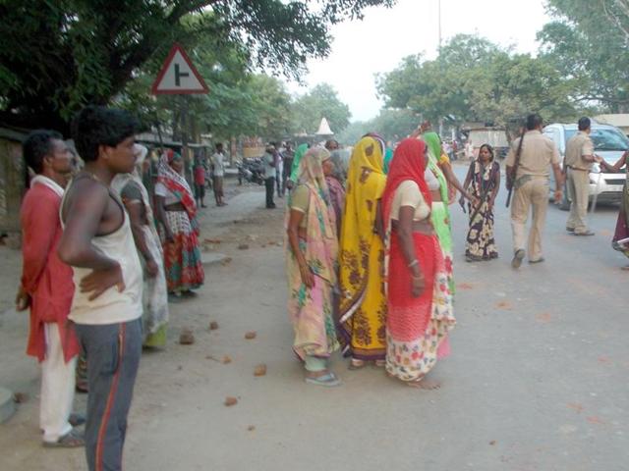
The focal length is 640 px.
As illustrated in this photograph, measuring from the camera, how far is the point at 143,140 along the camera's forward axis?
13812 millimetres

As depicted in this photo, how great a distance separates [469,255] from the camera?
28.5 feet

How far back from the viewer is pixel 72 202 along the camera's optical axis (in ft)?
7.99

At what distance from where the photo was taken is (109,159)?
99.6 inches

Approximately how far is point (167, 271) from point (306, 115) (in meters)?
73.3

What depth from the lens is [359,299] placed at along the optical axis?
4598 millimetres

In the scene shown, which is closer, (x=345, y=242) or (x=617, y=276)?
(x=345, y=242)

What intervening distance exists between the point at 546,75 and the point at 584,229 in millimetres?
31485

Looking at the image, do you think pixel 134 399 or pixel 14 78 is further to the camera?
pixel 14 78

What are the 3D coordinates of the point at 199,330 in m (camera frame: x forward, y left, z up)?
(5.89, 1.07, -0.87)

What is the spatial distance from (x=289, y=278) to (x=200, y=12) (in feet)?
25.3

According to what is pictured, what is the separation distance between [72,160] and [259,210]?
12.7 meters

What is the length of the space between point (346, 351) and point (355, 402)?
30.8 inches

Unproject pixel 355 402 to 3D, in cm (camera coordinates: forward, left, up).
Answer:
(414, -26, -108)

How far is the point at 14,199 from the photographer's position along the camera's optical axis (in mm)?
9656

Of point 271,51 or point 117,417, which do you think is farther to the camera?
point 271,51

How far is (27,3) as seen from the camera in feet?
23.3

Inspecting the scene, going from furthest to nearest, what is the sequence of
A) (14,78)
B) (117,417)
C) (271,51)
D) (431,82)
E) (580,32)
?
(431,82) > (580,32) > (271,51) > (14,78) > (117,417)

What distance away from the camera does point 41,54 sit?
26.0ft

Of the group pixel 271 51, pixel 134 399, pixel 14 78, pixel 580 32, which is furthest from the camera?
pixel 580 32

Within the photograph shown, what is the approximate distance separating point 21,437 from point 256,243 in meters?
7.29

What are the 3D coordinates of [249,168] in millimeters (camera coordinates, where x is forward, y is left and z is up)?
(27234, 2786, 2869)

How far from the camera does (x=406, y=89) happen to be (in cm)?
5294
